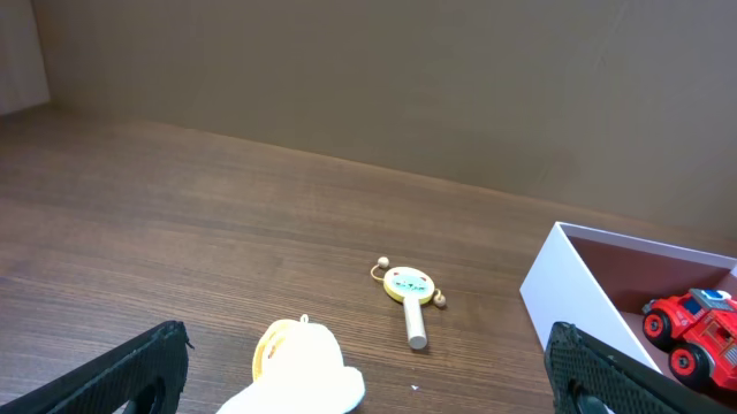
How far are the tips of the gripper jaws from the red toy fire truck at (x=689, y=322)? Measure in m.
0.386 m
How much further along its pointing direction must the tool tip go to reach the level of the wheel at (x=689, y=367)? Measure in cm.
15.9 cm
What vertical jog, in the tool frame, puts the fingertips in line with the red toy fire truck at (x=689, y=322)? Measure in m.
0.171 m down
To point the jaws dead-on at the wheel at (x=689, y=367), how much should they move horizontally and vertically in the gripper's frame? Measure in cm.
27.8 cm to the right / 19.5 cm down
